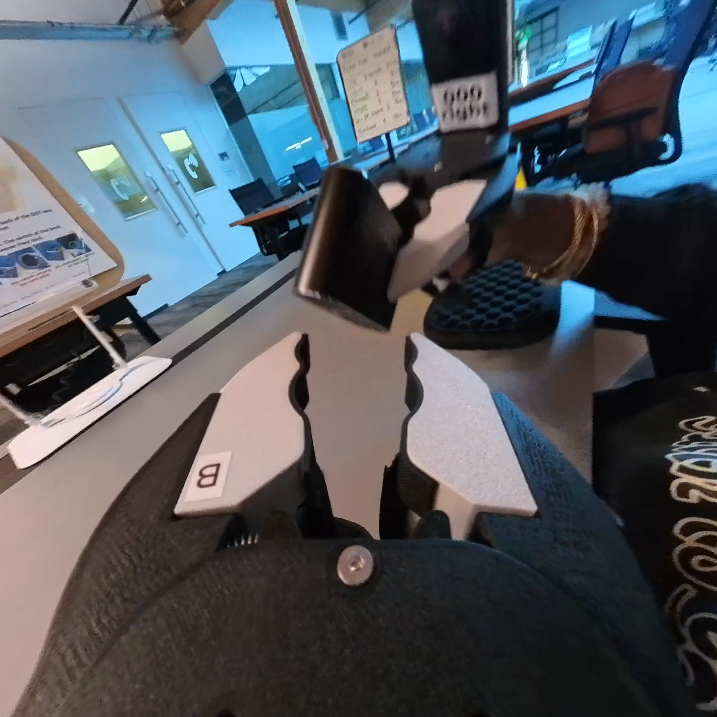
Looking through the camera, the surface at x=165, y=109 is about 165.6 inches away.
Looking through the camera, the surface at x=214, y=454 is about 2.9 inches away.
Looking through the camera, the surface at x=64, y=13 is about 128.1 inches away.
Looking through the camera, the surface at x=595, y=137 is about 58.6 inches away.
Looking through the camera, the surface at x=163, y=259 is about 170.0 inches away.
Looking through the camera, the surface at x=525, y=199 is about 8.8 inches away.
